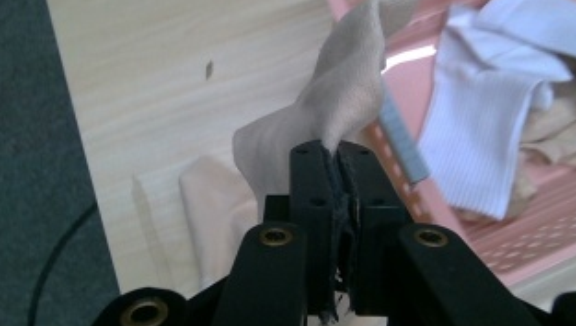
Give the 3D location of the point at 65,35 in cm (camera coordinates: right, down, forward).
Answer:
(-18.8, -10.8, 33.7)

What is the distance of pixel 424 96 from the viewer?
0.304 meters

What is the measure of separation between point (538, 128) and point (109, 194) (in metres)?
0.317

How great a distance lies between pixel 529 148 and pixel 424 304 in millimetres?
269

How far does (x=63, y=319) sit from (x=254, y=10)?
85.8cm

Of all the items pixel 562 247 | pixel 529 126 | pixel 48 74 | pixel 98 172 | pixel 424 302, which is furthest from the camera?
pixel 48 74

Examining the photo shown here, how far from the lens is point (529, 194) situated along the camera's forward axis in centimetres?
27.8

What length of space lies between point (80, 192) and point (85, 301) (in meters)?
0.246

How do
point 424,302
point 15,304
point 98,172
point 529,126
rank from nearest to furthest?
point 424,302 → point 529,126 → point 98,172 → point 15,304

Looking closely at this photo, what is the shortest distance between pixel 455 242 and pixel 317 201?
0.092 ft

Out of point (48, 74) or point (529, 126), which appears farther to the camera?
point (48, 74)

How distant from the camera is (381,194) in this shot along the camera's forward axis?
87 mm

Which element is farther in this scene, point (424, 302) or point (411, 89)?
point (411, 89)

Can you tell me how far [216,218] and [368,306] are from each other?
22.5 centimetres

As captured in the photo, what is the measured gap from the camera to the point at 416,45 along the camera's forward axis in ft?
1.063

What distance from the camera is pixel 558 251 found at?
204 mm

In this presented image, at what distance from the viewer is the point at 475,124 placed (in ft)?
0.929

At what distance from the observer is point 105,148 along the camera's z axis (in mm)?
311

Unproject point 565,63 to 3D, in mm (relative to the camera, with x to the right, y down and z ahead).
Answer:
(209, -75, 293)

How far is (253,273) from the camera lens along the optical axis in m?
0.064

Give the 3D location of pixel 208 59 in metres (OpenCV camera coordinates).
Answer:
(-0.065, -0.085, 0.327)

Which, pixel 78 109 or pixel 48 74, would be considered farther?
pixel 48 74

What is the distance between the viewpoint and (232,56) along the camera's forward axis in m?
0.328
